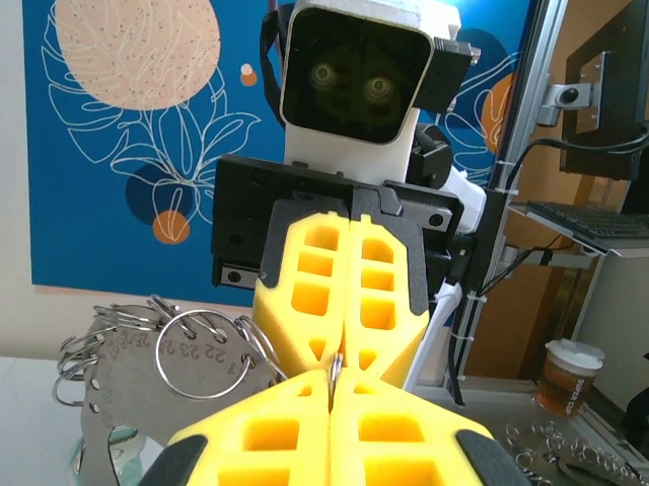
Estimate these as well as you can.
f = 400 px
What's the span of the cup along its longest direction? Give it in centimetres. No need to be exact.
15
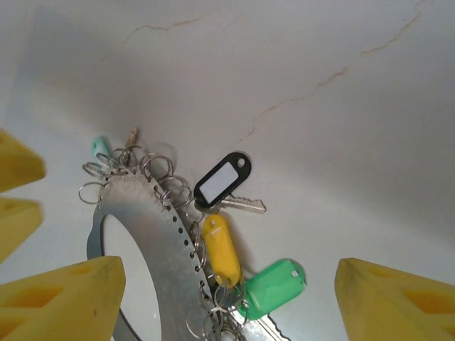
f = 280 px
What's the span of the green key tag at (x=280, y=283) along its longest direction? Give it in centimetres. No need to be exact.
5
